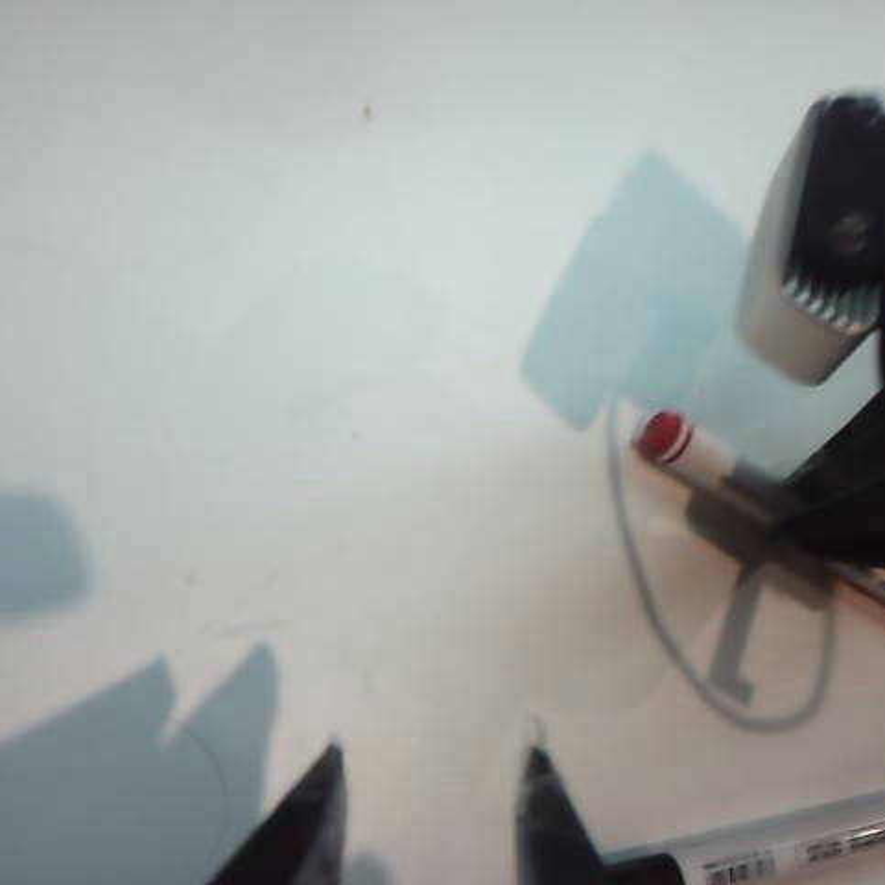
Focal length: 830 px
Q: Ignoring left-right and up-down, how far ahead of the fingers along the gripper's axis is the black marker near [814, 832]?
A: Around 9.6 cm.
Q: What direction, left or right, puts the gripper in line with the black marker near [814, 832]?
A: Right.
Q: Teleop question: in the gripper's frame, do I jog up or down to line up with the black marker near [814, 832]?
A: Down.
